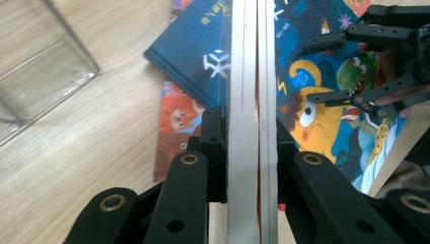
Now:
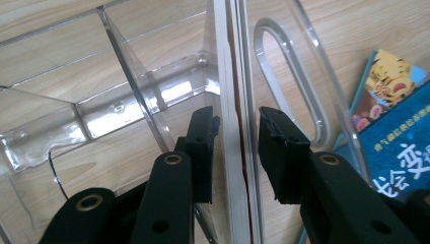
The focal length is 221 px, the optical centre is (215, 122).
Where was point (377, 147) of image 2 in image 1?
[204, 21]
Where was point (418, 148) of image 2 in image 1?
hidden
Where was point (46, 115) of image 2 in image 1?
out of view
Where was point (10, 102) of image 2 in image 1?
out of view
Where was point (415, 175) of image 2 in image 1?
hidden
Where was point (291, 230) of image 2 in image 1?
[152, 137]
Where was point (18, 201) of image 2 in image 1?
out of view
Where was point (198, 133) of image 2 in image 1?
on the gripper
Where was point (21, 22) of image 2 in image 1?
out of view
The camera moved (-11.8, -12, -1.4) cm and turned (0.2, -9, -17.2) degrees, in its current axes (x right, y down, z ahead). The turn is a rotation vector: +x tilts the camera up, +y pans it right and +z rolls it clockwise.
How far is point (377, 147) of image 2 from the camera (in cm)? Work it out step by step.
In image 1: (204, 21)
Lens distortion: small
Corrected for the turn = (204, 21) rotated by (-0.2, 9, 17.2) degrees = (269, 27)
Disparity in y = 27 − 147 = -120 px
Pixels from centre = 27 − 122 = -95 px
Depth = (focal length × move down − pixels from centre × move ahead) ÷ disparity = (221 × (-12) − (-95) × (-1.4)) ÷ (-120) = (-2652 − 133) ÷ (-120) = -2785 ÷ (-120) = 23.2 cm
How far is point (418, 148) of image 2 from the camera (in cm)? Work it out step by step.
In image 1: hidden, so can't triangulate
Estimated depth ≈ 23.6 cm
